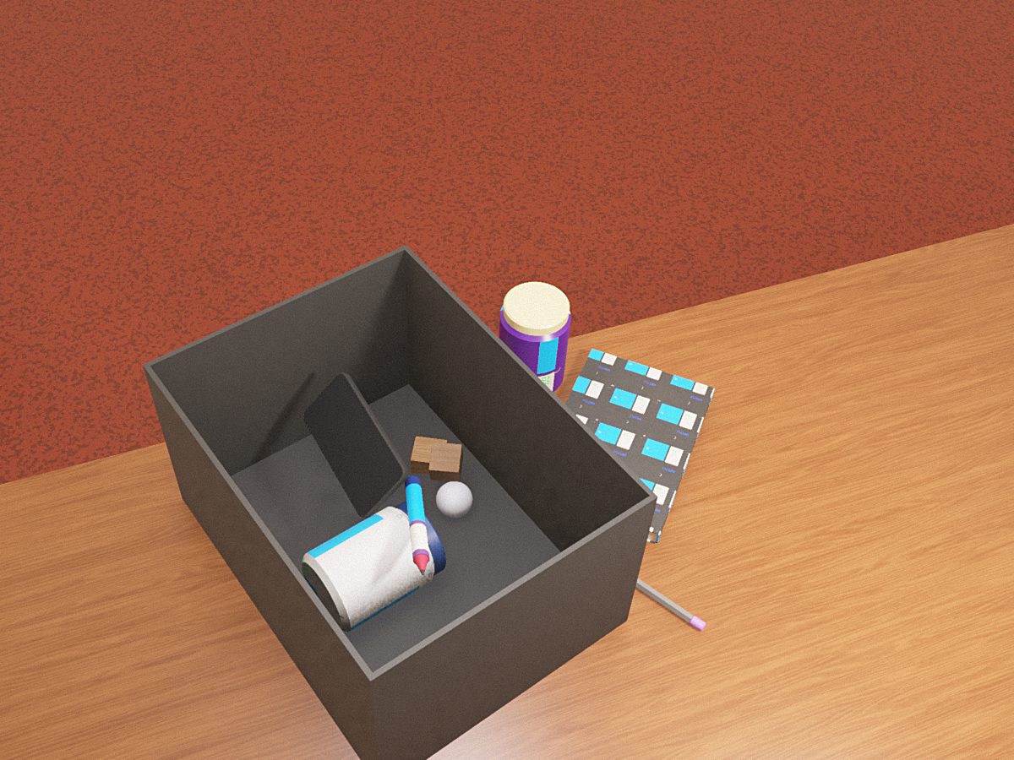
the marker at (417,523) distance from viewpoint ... 1.10 m
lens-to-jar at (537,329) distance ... 1.26 m
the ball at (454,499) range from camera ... 1.20 m
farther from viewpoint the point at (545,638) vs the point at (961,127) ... The point at (961,127)
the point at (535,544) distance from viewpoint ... 1.21 m
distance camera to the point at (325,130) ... 2.70 m
